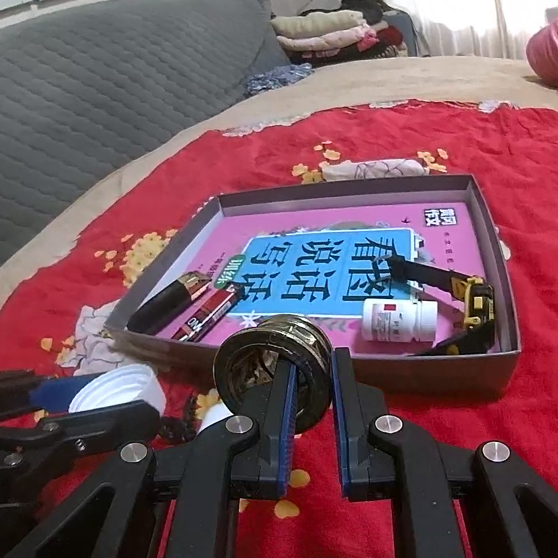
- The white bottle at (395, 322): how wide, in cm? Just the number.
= 2.5
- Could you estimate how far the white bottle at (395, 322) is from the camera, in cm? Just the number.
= 20.0
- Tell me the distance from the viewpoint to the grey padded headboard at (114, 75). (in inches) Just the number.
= 30.3
